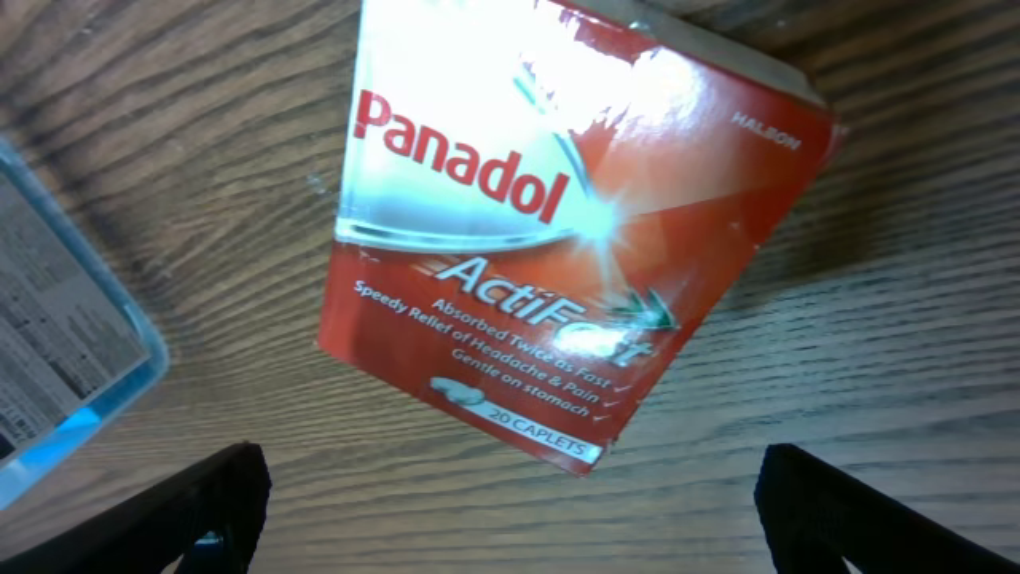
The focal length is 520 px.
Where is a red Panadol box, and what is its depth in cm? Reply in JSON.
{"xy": [590, 150], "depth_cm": 7.6}
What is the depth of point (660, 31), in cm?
7.3
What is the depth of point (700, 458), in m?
0.143
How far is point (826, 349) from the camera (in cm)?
11.5
